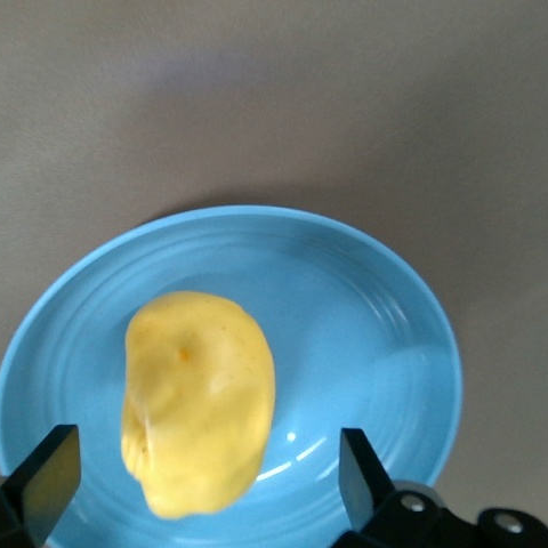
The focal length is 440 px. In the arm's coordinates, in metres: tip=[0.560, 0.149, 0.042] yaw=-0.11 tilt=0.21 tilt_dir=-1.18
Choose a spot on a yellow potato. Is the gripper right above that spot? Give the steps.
Yellow potato: pixel (200, 376)
Spot straight below the gripper: (213, 436)
Gap right in the picture ≈ -0.004 m
Gap up in the picture ≈ 0.023 m
Picture right, in the arm's axes = (cos(yaw), sin(yaw)) = (cos(-0.11), sin(-0.11)) = (0.994, -0.110)
Picture up, in the arm's axes = (-sin(yaw), cos(yaw)) = (0.110, 0.994)
Move = gap right * picture right + gap up * picture up = -0.004 * (0.994, -0.110) + 0.023 * (0.110, 0.994) = (-0.001, 0.023) m
Target = tip + move = (0.560, 0.149) + (-0.001, 0.023) = (0.559, 0.172) m
Length of the move = sqrt((-0.001)^2 + 0.023^2) = 0.023 m
Lined up (within 0.02 m)? 0.023 >= 0.02, so no
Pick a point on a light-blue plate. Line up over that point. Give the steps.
Light-blue plate: pixel (357, 330)
Spot straight below the gripper: (213, 436)
Gap right in the picture ≈ 0.070 m
Gap up in the picture ≈ 0.020 m
Picture right, in the arm's axes = (cos(yaw), sin(yaw)) = (cos(-0.11), sin(-0.11)) = (0.994, -0.110)
Picture up, in the arm's axes = (-sin(yaw), cos(yaw)) = (0.110, 0.994)
Move = gap right * picture right + gap up * picture up = 0.070 * (0.994, -0.110) + 0.020 * (0.110, 0.994) = (0.072, 0.012) m
Target = tip + move = (0.560, 0.149) + (0.072, 0.012) = (0.632, 0.161) m
Length of the move = sqrt(0.072^2 + 0.012^2) = 0.073 m
Lined up before the move (within 0.02 m)? 0.073 >= 0.02, so no
